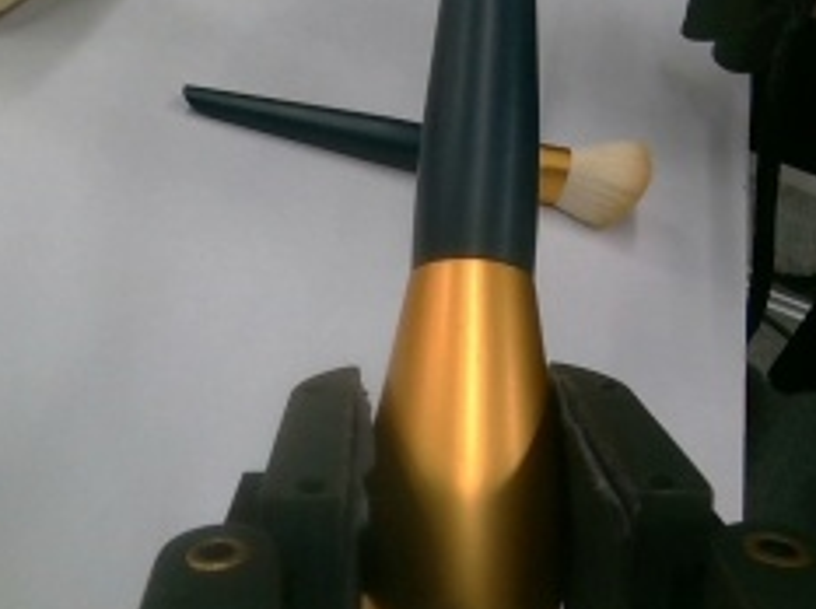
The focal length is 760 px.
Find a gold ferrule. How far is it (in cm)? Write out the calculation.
Location: (460, 540)
Endpoints: (379, 449), (555, 449)
Size in the image = 555 - 379 = 176 px
Physical size ≈ 1.8 cm
Distance from the camera = focal length * physical size / size in the image = 760 * 1.8 / 176 = 7.8 cm
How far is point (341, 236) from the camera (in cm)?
26.4
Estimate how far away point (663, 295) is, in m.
0.287
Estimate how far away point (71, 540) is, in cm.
18.6
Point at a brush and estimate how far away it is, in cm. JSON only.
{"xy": [590, 180], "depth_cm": 28.5}
